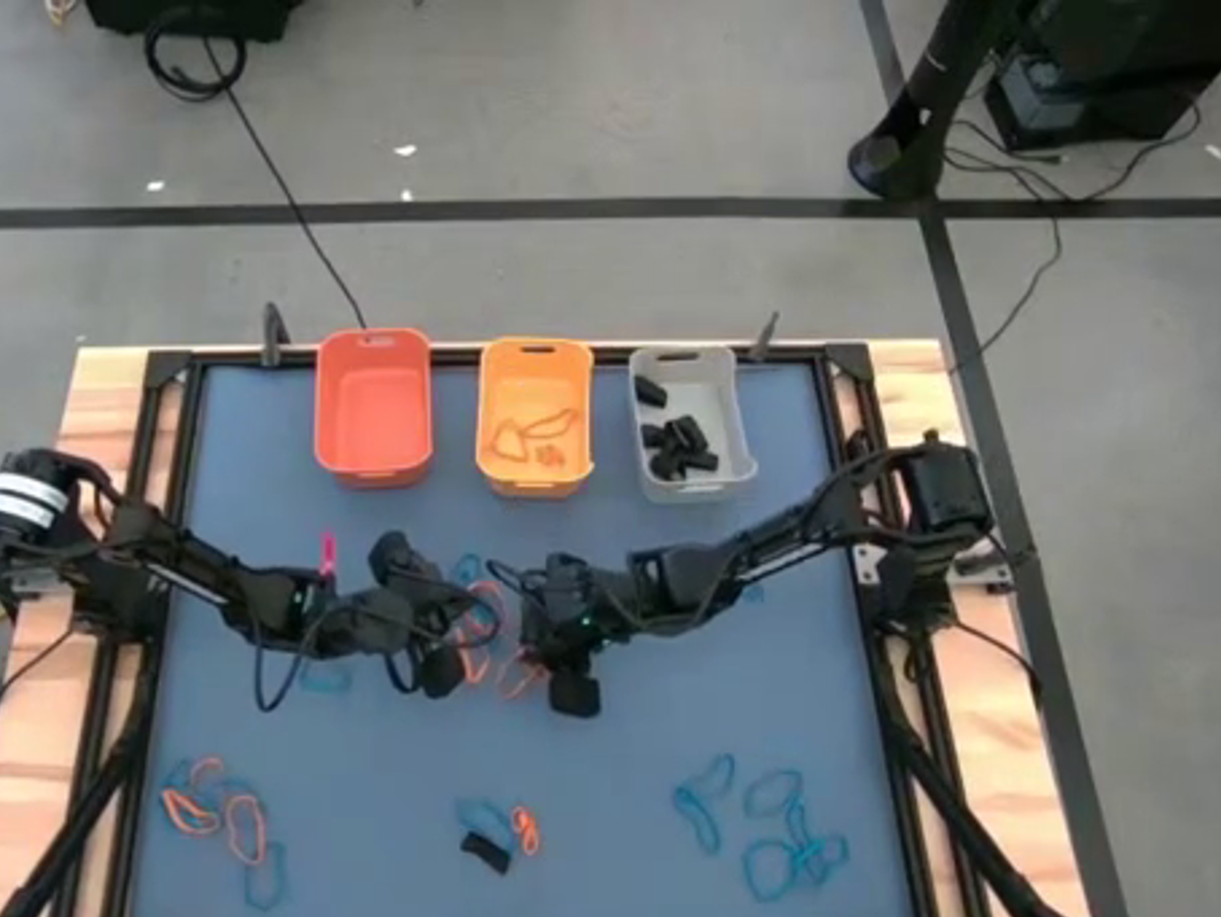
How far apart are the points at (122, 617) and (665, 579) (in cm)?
56.1
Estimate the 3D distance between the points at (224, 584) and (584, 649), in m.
0.388
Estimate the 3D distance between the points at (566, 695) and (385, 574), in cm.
24.1
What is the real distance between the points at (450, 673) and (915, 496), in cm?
47.4
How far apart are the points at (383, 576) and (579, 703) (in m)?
0.259
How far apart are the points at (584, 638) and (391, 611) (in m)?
0.225
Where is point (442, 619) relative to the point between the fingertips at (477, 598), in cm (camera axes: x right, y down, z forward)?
-3.6, 1.5, -6.6
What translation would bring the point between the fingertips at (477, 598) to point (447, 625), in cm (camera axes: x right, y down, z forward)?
-3.0, 2.0, -7.1
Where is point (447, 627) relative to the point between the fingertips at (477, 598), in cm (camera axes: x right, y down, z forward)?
-3.0, 2.3, -7.1
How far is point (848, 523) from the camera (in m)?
0.698
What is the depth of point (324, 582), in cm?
85.5
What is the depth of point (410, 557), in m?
0.897
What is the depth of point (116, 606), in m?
0.893
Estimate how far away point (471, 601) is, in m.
0.989
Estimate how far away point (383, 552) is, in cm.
96.4
